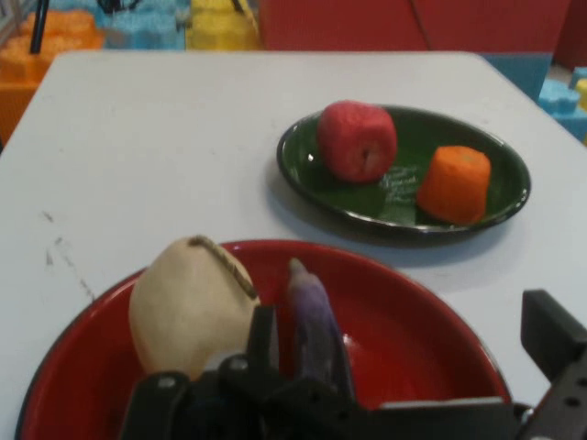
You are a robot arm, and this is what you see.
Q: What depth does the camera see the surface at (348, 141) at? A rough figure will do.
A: 48 cm
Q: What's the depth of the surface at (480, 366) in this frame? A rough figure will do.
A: 31 cm
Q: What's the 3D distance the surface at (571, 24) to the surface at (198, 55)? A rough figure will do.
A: 216 cm
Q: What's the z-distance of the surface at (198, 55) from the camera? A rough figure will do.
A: 75 cm
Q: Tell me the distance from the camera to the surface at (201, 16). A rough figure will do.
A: 108 cm
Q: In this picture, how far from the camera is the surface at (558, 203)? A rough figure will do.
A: 51 cm
